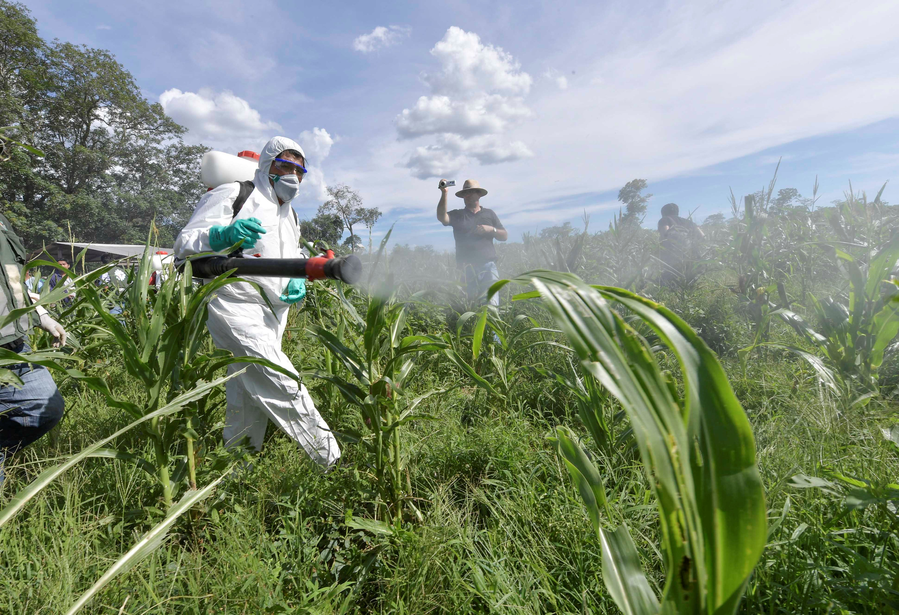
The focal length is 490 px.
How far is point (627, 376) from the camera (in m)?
0.879
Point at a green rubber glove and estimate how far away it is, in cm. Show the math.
Position in the image: (236, 234)
Edge pixels: (209, 240), (262, 227)
Span in the image = √((262 − 209)² + (240 − 227)²) = 55 px
Actual span ≈ 26.7 cm
Distance from the camera = focal length × actual span / span in the image = 490 × 26.7 / 55 = 237.9 cm
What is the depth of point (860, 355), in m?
2.486
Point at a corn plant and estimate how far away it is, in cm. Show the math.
Position in the image: (378, 386)
Edge pixels: (384, 237), (395, 523)
Span in the image = √((395 − 384)² + (523 − 237)²) = 286 px
Actual span ≈ 114.3 cm
Distance from the camera = focal length × actual span / span in the image = 490 × 114.3 / 286 = 195.8 cm
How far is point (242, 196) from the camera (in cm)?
269.4
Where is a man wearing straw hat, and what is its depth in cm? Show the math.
Position in the image: (474, 238)
Edge pixels: (465, 181), (493, 304)
Span in the image = √((493 − 465)² + (304 − 181)²) = 126 px
Actual span ≈ 125.4 cm
Distance from the camera = focal length × actual span / span in the image = 490 × 125.4 / 126 = 487.7 cm
